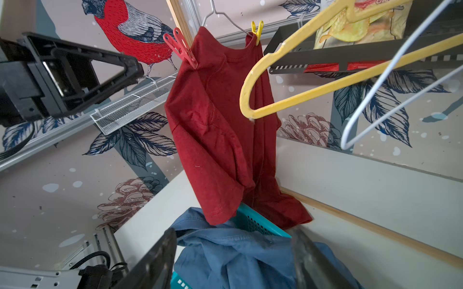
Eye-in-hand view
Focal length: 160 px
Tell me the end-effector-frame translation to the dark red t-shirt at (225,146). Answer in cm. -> left by 1.4 cm, down by 4.9 cm, forward by 20.0 cm
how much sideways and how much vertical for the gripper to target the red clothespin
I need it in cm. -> left by 7.7 cm, up by 10.0 cm
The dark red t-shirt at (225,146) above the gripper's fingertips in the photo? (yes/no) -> yes
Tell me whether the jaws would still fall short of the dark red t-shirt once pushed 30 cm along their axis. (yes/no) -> no
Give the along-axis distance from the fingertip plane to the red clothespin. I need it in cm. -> 19.9 cm
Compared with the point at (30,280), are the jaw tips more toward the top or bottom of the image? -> top
